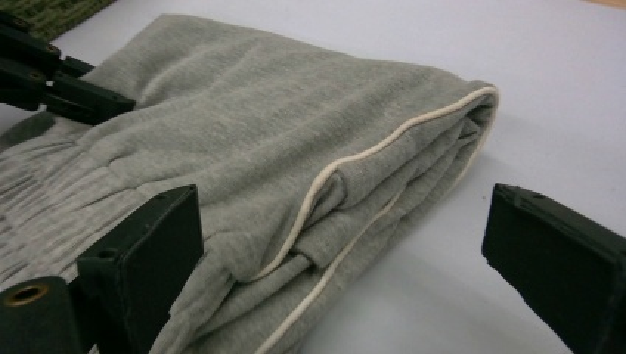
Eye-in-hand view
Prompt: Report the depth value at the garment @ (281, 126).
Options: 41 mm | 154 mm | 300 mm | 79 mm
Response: 154 mm

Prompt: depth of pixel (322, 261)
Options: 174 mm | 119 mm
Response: 119 mm

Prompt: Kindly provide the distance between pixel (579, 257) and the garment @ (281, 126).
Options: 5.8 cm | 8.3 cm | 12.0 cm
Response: 12.0 cm

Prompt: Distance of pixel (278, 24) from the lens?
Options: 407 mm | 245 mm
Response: 245 mm

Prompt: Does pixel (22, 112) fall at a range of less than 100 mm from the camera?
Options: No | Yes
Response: No

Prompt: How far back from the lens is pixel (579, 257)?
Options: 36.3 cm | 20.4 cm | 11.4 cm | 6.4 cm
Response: 6.4 cm

